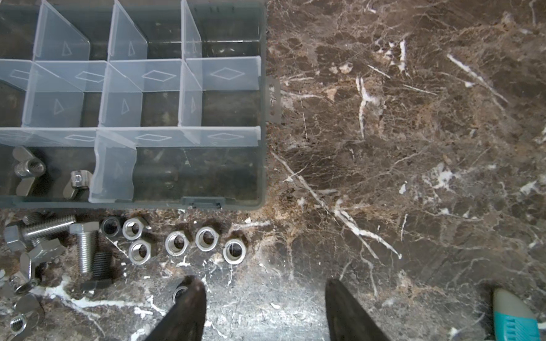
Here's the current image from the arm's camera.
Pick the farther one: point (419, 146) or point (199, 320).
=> Point (419, 146)
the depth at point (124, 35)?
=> About 21.4 cm
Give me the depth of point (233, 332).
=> About 21.0 cm
